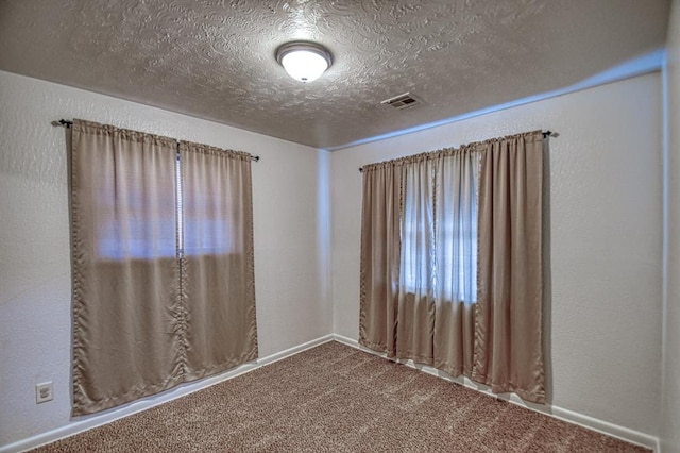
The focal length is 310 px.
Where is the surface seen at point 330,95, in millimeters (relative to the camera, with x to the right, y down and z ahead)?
(-68, -983, 2334)

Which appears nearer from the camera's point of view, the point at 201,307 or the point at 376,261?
the point at 201,307

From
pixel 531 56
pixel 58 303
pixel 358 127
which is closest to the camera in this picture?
pixel 531 56

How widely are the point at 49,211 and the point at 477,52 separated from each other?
9.54 feet

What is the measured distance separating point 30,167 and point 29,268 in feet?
2.17

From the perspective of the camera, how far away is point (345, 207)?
3881 mm

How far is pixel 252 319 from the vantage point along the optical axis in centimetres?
316

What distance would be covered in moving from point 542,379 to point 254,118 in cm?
318

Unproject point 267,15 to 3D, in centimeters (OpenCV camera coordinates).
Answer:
(-34, -97, 144)

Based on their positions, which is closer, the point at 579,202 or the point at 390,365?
the point at 579,202

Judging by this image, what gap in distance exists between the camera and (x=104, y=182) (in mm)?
2283

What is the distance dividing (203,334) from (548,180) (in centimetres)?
314

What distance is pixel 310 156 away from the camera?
3840 millimetres

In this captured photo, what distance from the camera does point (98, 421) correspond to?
7.36 ft

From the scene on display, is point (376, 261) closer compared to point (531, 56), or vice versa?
point (531, 56)

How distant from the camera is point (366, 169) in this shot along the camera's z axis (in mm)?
3598

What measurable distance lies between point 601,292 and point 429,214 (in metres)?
1.42

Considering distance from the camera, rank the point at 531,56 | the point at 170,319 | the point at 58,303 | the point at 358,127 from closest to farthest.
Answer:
the point at 531,56 → the point at 58,303 → the point at 170,319 → the point at 358,127

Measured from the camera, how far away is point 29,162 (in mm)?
2037

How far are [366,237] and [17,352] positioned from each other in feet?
9.60

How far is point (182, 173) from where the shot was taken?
2693 millimetres

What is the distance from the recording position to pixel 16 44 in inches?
65.7

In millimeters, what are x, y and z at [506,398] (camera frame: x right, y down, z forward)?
(1347, 1390, 2523)
